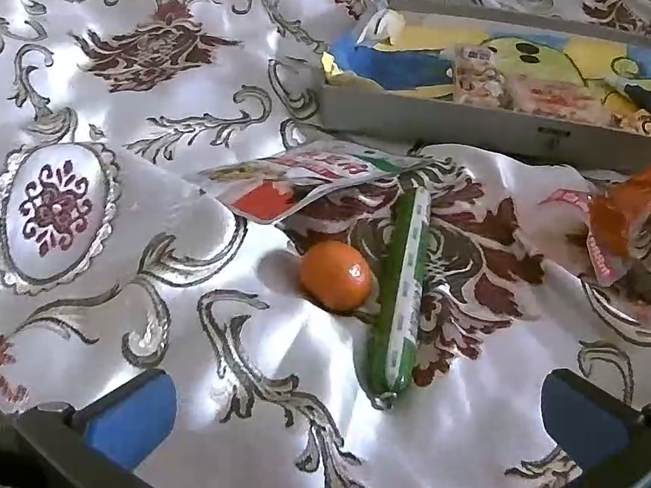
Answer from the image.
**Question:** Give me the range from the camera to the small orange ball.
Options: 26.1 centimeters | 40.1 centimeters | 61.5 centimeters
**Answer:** 26.1 centimeters

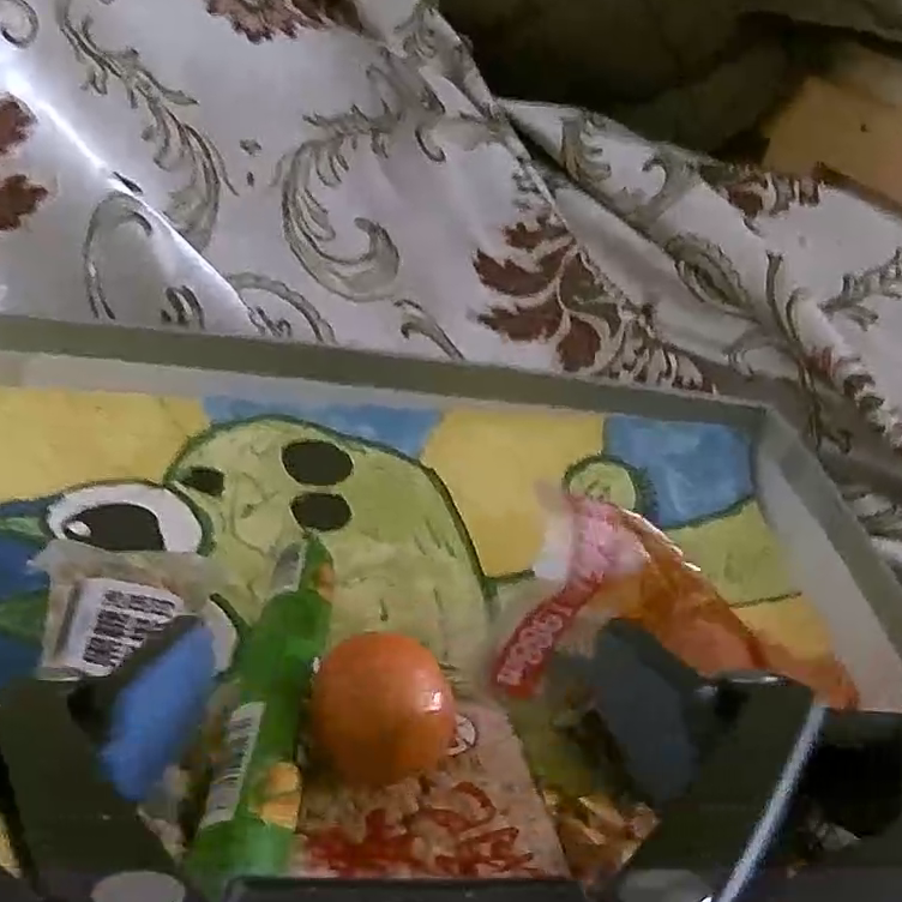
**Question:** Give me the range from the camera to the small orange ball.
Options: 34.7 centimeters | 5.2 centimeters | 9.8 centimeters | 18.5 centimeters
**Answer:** 18.5 centimeters

